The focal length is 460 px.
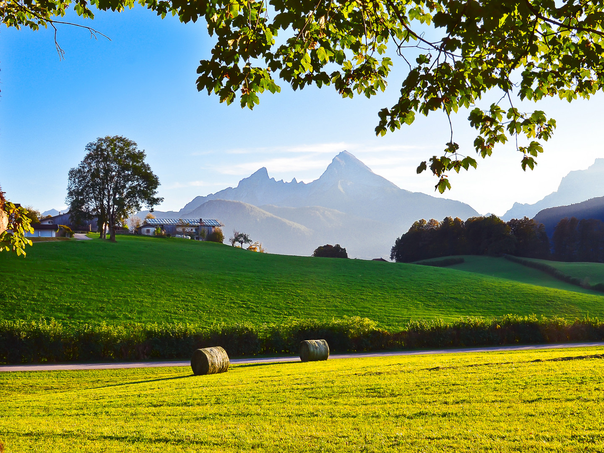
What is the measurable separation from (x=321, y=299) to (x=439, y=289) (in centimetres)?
1437

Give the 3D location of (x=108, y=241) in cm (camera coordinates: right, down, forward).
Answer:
(-2818, 217, 6843)

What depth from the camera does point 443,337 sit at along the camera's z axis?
96.8 feet

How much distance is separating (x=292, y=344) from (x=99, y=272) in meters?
28.6

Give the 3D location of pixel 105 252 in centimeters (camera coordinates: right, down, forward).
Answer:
(-2423, 324, 5797)

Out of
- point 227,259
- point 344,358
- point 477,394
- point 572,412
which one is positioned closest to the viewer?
point 572,412

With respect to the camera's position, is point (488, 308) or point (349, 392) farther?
point (488, 308)

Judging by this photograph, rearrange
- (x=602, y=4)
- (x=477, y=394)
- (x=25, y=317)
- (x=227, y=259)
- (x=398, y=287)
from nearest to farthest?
(x=602, y=4), (x=477, y=394), (x=25, y=317), (x=398, y=287), (x=227, y=259)

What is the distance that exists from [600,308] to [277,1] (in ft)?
157

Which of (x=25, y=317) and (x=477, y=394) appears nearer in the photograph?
(x=477, y=394)

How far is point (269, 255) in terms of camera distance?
71.7 metres

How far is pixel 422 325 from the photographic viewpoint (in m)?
29.7

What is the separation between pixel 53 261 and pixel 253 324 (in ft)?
94.4

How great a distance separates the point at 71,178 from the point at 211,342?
51909 millimetres

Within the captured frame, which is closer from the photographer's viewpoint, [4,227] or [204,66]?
[4,227]

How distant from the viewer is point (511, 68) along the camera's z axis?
22.7 feet

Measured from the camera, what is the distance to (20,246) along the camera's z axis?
1114 centimetres

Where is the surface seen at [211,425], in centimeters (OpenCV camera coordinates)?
(-180, 398, 932)

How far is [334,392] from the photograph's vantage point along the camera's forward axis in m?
12.3

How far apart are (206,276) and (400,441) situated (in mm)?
44622

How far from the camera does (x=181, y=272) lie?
51637 millimetres

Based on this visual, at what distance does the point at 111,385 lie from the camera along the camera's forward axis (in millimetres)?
16662

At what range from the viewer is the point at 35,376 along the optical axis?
19403 mm
